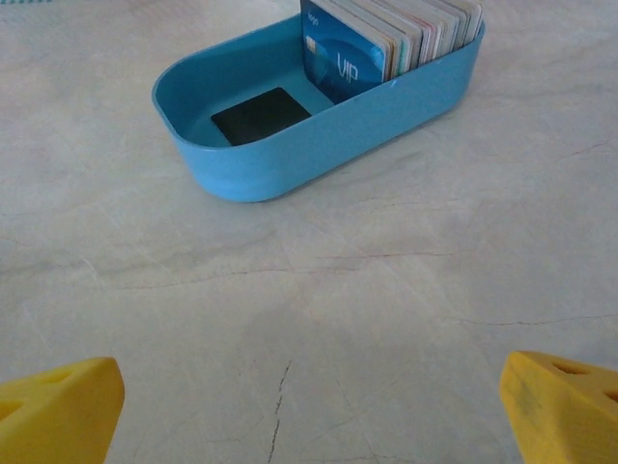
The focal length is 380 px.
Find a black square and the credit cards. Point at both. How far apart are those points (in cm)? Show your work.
Black square: at (262, 115), depth ≈ 24.6 cm
Credit cards: at (377, 43), depth ≈ 18.4 cm
Gap in the image plane ≈ 6.5 cm
Depth gap = 24.6 − 18.4 = 6.2 cm
Straight-line distance = √(gap in the image plane² + depth gap²) = √(6.5² + 6.2²) = 9.0 cm
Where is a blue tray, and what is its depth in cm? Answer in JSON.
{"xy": [291, 164], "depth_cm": 18.9}
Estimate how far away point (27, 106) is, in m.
0.295
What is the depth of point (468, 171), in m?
0.207
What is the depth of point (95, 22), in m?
0.381
